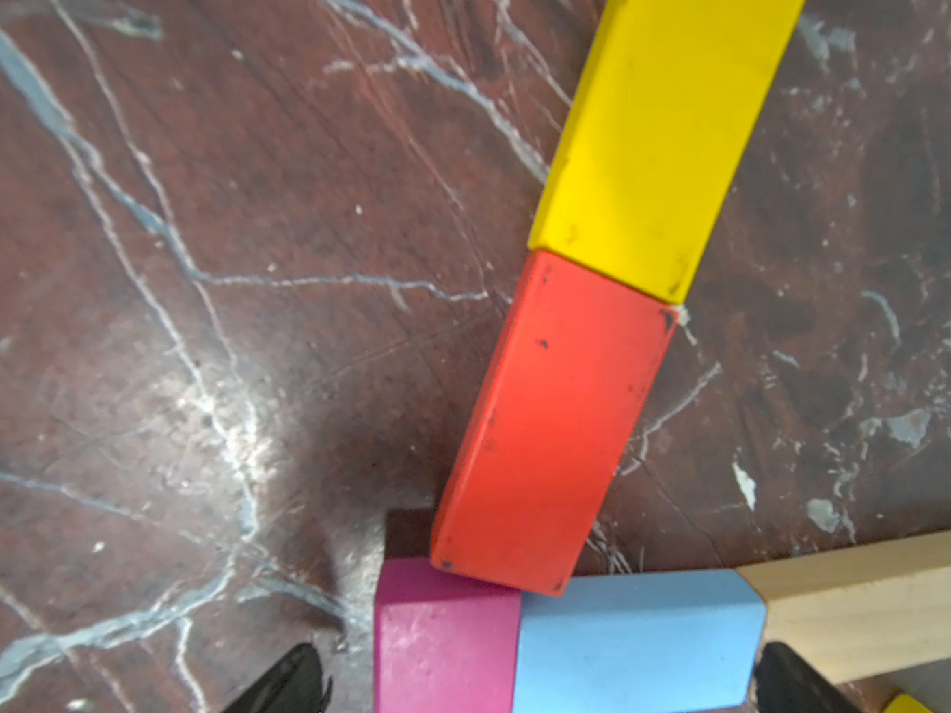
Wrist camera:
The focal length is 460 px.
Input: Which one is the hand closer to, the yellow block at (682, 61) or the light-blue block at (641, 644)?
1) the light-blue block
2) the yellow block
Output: 1
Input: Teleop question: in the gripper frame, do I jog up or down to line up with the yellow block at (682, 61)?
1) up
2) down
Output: 1
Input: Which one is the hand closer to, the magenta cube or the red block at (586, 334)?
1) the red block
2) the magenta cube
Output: 2
